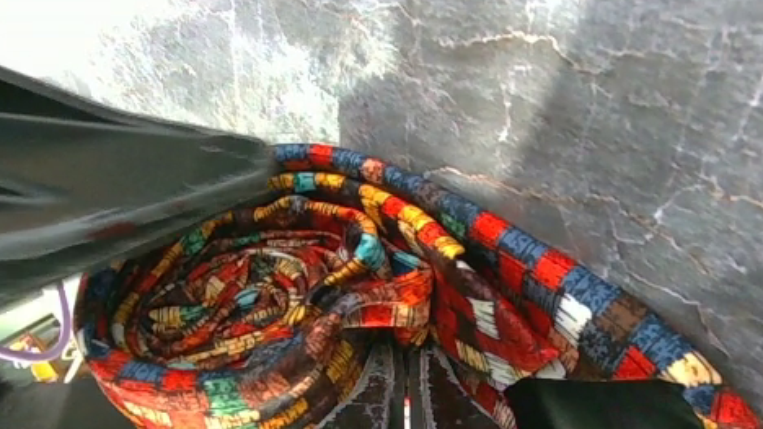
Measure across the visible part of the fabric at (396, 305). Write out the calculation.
True span ≈ 10.4 cm
Opposite edges: (77, 305), (644, 305)
Span in pixels = 644 - 77 = 567 px
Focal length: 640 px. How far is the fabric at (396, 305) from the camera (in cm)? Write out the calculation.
Distance = focal length × true span / span in pixels = 640 × 10.4 / 567 = 11.7 cm
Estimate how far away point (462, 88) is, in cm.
10.4
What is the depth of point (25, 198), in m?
0.098
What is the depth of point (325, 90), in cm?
13.3
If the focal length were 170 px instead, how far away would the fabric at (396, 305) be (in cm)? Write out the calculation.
Distance = focal length × true span / span in pixels = 170 × 10.4 / 567 = 3.1 cm
